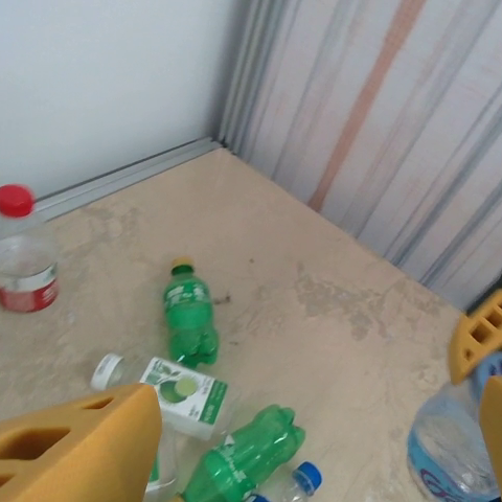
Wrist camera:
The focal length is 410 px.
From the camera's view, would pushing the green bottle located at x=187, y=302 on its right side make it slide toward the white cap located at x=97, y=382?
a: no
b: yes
b: yes

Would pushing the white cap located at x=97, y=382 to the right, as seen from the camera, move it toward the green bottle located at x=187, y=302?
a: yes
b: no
a: yes

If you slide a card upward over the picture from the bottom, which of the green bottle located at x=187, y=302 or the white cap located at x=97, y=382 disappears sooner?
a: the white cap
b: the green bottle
a: the white cap

